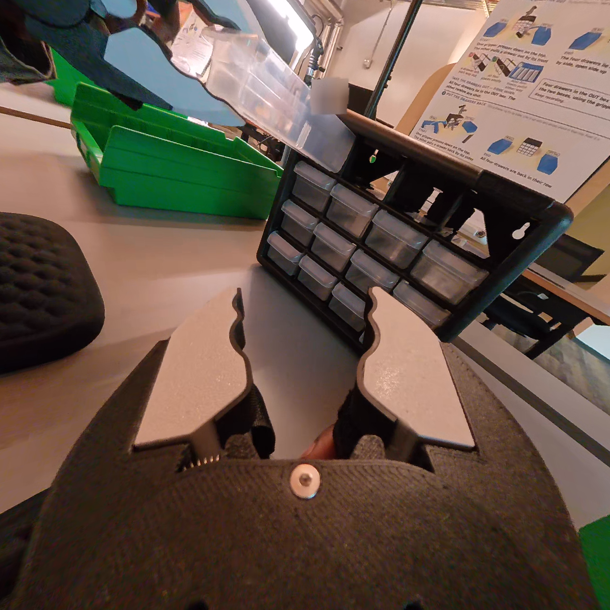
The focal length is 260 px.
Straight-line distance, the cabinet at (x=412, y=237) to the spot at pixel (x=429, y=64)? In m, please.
5.475

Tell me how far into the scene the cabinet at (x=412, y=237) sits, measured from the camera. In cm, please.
24.7

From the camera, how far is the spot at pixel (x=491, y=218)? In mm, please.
217

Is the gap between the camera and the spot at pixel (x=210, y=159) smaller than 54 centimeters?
Yes

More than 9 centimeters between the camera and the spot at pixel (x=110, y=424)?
No

